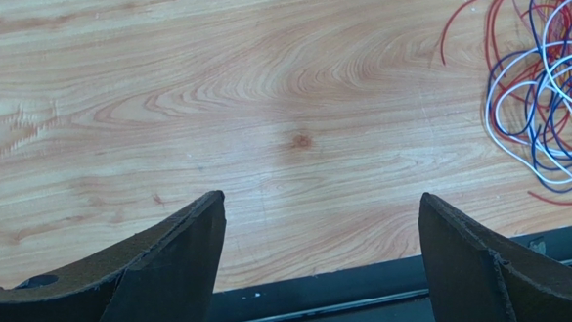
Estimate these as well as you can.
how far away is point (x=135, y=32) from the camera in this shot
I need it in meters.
0.358 m
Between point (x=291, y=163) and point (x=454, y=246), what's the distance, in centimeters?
26.0 cm
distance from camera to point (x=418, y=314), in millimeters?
367 mm
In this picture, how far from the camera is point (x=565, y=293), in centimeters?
6.3 cm
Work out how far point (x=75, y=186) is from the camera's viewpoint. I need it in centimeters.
37.1 cm
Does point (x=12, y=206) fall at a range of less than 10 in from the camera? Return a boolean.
false
